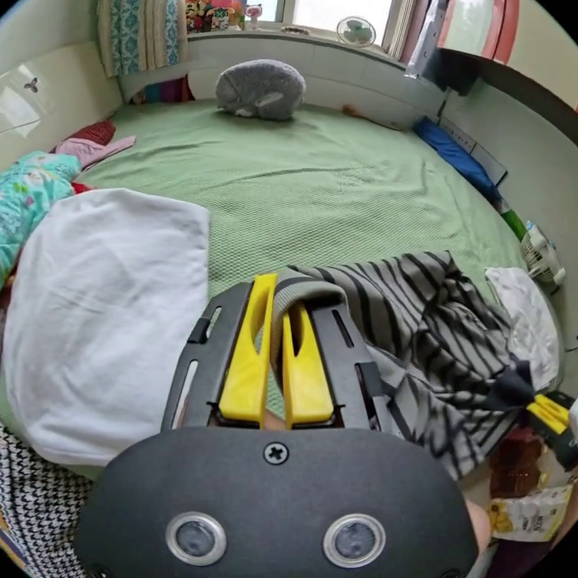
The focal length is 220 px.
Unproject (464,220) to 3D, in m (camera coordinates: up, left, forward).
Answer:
(0.247, -0.639, 0.616)

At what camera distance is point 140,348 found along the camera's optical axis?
0.679 ft

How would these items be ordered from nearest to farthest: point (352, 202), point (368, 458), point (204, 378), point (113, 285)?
point (368, 458), point (204, 378), point (113, 285), point (352, 202)

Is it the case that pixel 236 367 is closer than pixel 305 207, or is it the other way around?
pixel 236 367

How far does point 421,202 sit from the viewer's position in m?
0.61

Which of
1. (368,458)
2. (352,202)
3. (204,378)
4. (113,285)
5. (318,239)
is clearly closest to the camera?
(368,458)

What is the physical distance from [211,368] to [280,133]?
963 millimetres

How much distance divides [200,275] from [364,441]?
297mm

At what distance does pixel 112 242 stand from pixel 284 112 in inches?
39.20

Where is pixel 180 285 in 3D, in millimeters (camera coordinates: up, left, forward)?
(6, 147, 273)

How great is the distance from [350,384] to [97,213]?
36.0 cm

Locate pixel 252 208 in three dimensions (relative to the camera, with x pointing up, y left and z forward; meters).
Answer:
(0.186, 0.084, 0.478)

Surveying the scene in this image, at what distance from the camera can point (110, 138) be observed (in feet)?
2.07

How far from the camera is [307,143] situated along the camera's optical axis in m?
0.74

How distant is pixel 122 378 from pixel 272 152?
746mm

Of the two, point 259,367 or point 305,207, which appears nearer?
point 259,367

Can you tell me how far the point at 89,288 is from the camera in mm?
194

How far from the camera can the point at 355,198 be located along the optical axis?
551 mm

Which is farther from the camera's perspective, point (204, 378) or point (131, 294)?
point (131, 294)

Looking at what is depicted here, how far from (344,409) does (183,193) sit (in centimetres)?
58.2

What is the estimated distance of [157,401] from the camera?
0.19m

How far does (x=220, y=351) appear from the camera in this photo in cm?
7.9

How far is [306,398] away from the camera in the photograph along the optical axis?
0.07 metres
